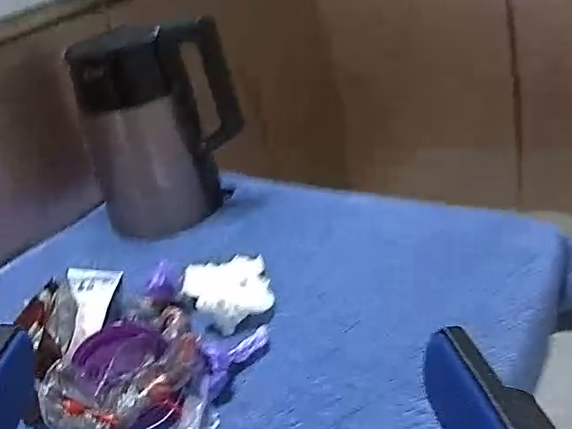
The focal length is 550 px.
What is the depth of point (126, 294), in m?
0.533
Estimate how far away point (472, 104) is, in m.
1.083
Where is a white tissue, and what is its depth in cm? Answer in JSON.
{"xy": [230, 291], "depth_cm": 47.2}
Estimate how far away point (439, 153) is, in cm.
118.6
